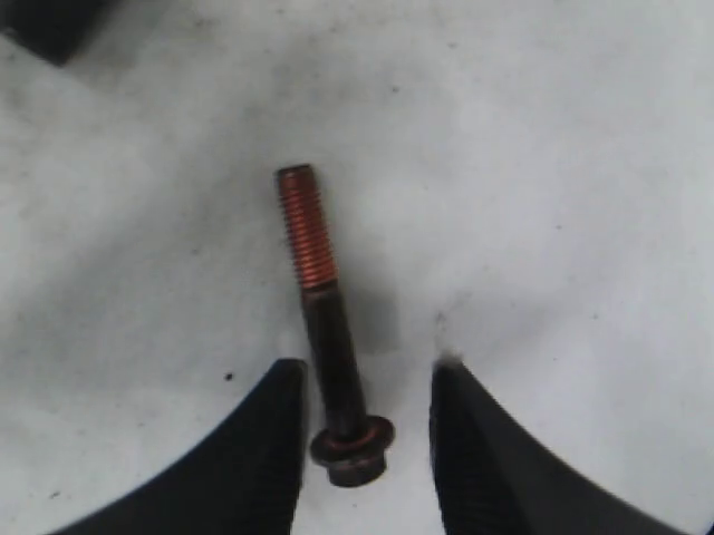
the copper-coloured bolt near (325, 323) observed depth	12.0 centimetres
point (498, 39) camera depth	13.2 centimetres
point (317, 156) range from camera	12.3 centimetres
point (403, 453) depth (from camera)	14.2 centimetres
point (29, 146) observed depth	10.5 centimetres
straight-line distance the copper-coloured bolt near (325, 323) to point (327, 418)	2.2 centimetres
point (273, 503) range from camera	10.3 centimetres
